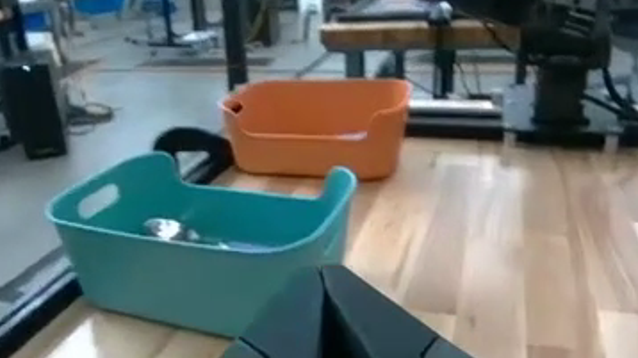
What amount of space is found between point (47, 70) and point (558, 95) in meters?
3.24

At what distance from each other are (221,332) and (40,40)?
529.9 cm

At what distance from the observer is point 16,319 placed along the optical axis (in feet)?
1.23

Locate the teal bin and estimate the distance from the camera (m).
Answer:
(205,248), 0.335 m

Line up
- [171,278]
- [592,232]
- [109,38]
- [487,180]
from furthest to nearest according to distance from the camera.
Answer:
[109,38], [487,180], [592,232], [171,278]

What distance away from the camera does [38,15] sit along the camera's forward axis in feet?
16.20

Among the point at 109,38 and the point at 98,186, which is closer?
the point at 98,186

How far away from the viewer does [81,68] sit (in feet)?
16.88

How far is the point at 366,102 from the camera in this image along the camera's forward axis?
0.71 metres

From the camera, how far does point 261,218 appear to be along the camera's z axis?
1.558ft

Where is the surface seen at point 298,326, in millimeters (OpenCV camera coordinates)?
(-3, 20, 77)

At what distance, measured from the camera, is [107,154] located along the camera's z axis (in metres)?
3.36

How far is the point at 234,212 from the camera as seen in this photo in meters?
0.48

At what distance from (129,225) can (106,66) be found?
5314mm

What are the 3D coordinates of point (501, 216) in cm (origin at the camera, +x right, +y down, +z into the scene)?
(16.3, 3.4, 53.5)

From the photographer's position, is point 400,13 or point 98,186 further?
point 400,13

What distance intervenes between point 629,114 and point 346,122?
1.067 feet

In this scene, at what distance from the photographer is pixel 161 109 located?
417.1 cm
